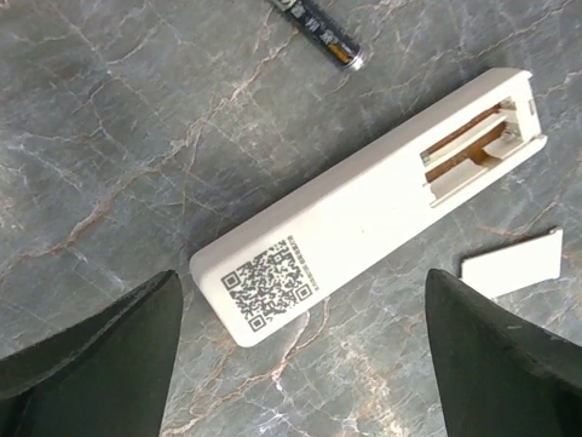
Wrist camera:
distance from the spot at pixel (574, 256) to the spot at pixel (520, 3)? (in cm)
Approximately 13.3 centimeters
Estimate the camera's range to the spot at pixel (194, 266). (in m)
Approximately 0.178 meters
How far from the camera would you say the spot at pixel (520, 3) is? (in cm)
Approximately 21.2 centimeters
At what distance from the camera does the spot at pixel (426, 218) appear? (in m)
Approximately 0.199 meters
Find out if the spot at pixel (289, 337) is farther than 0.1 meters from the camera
Yes
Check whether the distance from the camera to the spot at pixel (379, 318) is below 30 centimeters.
Yes
